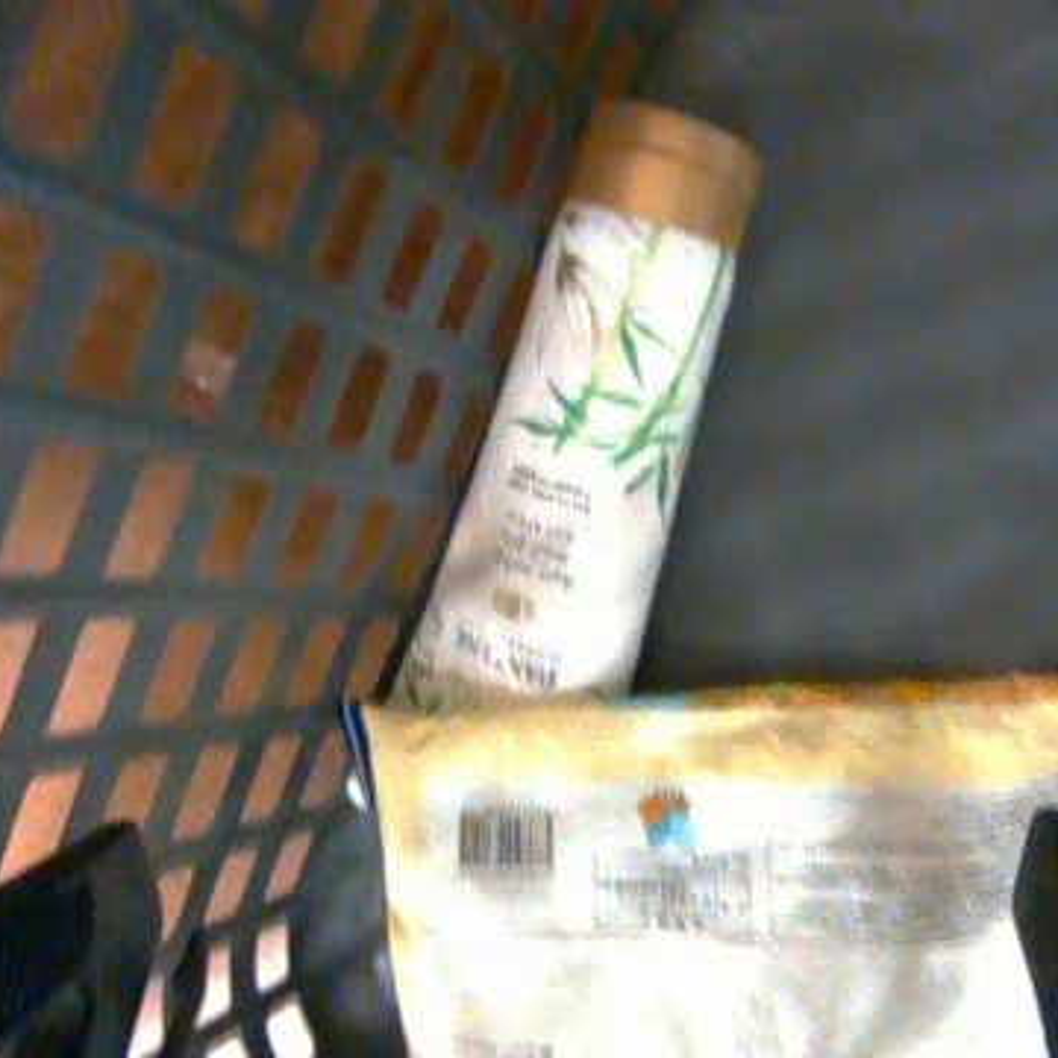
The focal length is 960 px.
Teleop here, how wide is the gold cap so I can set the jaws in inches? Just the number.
1.1
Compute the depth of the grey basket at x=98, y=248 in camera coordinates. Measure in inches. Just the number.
6.2
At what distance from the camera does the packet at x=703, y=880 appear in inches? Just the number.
9.5
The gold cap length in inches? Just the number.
1.8
